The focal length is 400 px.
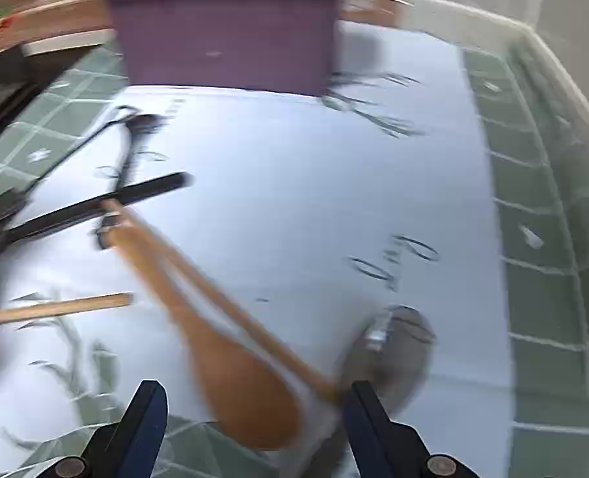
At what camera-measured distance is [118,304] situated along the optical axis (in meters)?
0.178

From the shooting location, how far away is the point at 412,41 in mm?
385

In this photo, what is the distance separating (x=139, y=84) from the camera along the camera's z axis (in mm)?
324

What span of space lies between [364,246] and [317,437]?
0.328 feet

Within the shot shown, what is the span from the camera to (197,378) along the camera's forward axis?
6.12 inches

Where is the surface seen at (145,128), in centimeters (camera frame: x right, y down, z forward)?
(-10.9, -8.5, 27.6)

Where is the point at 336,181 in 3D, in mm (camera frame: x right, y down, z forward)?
(25, -34, 236)

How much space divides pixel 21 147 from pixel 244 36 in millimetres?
196

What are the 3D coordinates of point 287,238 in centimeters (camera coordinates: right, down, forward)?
(-0.4, 0.0, 20.7)

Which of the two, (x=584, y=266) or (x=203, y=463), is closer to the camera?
(x=203, y=463)

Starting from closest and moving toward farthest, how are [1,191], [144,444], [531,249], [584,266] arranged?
[144,444] → [584,266] → [531,249] → [1,191]

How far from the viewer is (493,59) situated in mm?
369

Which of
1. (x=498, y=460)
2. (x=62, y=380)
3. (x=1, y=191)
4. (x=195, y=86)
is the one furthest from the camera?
(x=195, y=86)

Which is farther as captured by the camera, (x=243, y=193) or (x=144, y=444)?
(x=243, y=193)

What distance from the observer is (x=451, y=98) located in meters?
0.312

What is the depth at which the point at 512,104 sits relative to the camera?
1.010 feet

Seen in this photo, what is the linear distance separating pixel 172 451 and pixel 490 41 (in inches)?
18.55

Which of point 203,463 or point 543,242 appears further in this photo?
point 543,242

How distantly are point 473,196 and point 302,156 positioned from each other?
11.0 centimetres

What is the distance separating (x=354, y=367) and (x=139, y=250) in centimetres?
12.3

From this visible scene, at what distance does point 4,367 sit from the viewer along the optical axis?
0.152m

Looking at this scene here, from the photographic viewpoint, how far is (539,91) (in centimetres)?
29.0

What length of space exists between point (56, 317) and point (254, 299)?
0.333 feet
